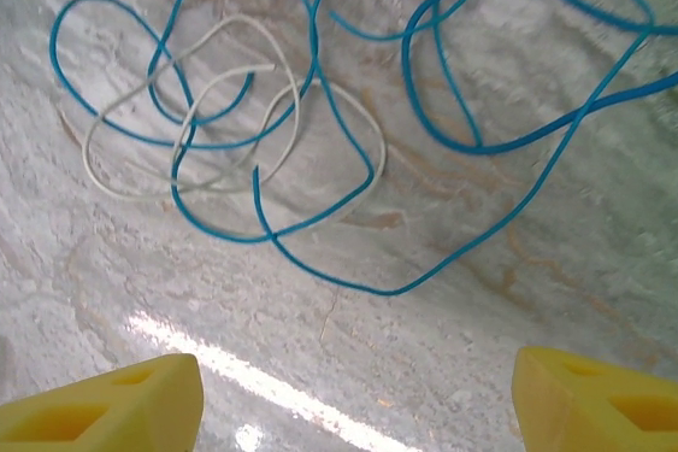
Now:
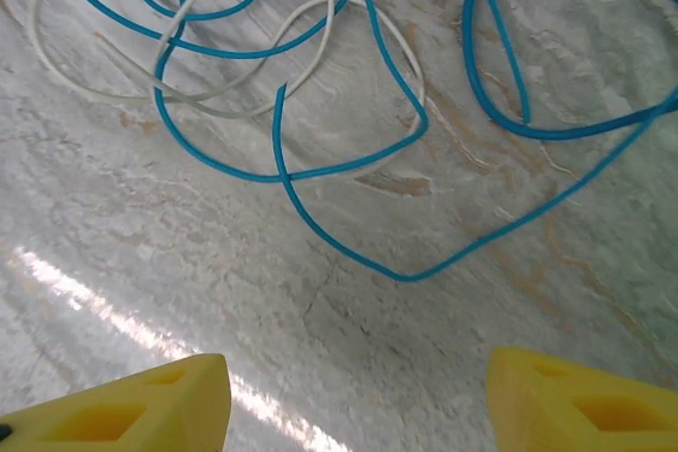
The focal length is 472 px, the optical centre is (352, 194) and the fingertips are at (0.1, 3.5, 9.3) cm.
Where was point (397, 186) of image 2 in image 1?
[376, 222]
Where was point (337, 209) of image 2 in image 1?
[332, 248]
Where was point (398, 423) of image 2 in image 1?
[410, 421]
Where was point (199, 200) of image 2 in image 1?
[226, 259]
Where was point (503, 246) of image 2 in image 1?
[474, 257]
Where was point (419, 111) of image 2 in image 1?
[367, 162]
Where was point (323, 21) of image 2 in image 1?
[293, 103]
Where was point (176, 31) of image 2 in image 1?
[188, 136]
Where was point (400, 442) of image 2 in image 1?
[415, 437]
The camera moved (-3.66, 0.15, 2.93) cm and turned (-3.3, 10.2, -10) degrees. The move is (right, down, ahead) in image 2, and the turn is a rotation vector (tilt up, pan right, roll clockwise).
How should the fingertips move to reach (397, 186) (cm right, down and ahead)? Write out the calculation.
In image 1: (376, 222)
Lens distortion: small
Without the rotation = (376, 222) rotated by (3.3, -10.2, 10) degrees = (289, 191)
Parallax in x = 289 - 397 = -108 px
Pixels from centre = 289 - 352 = -63 px
Depth = (focal length * move right - pixels from centre * move ahead) / parallax = (472 * (-3.66) - (-63) * 2.93) / (-108) = (-1727.52 - (-184.59)) / (-108) = -1542.93 / (-108) = 14.3 cm
Right of the camera = (x - centre x) * depth / focal length = (397 - 352) * 14.3 / 472 = 1.4 cm
Down from the camera = (y - centre y) * depth / focal length = (186 - 194) * 14.3 / 472 = -0.2 cm
From the fingertips = (right, down, depth) - fingertips = (1.4, -0.2, 14.3) - (0.1, 3.5, 9.3) = (1.3, -3.7, 5.0) cm
Between the fingers? no
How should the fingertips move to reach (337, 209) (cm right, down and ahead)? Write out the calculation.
In image 1: (332, 248)
Lens distortion: small
Without the rotation = (332, 248) rotated by (3.3, -10.2, 10) degrees = (240, 210)
Parallax in x = 240 - 337 = -97 px
Pixels from centre = 240 - 352 = -112 px
Depth = (focal length * move right - pixels from centre * move ahead) / parallax = (472 * (-3.66) - (-112) * 2.93) / (-97) = (-1727.52 - (-328.16)) / (-97) = -1399.36 / (-97) = 14.4 cm
Right of the camera = (x - centre x) * depth / focal length = (337 - 352) * 14.4 / 472 = -0.5 cm
Down from the camera = (y - centre y) * depth / focal length = (209 - 194) * 14.4 / 472 = 0.5 cm
From the fingertips = (right, down, depth) - fingertips = (-0.5, 0.5, 14.4) - (0.1, 3.5, 9.3) = (-0.6, -3.0, 5.1) cm
Between the fingers? no
